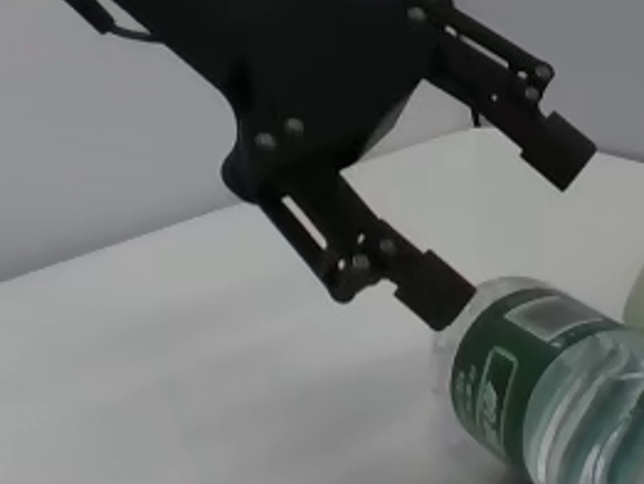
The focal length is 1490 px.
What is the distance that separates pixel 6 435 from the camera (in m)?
0.657

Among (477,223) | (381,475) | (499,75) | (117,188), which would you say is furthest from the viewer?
(117,188)

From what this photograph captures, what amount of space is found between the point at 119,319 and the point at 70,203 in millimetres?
155

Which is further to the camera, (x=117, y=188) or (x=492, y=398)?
(x=117, y=188)

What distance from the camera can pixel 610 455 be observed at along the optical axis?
0.426 m

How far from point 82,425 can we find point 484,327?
0.740 feet

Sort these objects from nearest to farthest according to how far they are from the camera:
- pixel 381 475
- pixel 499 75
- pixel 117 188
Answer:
pixel 499 75, pixel 381 475, pixel 117 188

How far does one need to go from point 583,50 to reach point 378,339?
0.269 meters

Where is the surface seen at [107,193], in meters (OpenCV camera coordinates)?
(-0.127, -0.029, 0.909)

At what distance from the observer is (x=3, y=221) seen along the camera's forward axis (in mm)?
891

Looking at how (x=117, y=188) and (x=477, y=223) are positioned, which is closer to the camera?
(x=477, y=223)

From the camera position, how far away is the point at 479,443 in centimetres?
50.2

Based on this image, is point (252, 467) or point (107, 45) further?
point (107, 45)

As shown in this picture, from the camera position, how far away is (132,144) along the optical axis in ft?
2.977

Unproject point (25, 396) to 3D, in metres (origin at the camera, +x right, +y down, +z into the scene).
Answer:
(-0.132, 0.069, 0.697)

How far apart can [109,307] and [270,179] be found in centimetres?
39.3

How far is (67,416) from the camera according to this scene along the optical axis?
0.662 meters

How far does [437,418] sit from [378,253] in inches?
6.26

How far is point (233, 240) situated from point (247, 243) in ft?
0.047

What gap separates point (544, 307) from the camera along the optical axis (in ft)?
1.587

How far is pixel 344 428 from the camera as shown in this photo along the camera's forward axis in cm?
58.2

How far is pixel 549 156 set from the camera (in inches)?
18.18

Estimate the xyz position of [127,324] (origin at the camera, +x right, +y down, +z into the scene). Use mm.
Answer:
(-96, 41, 760)
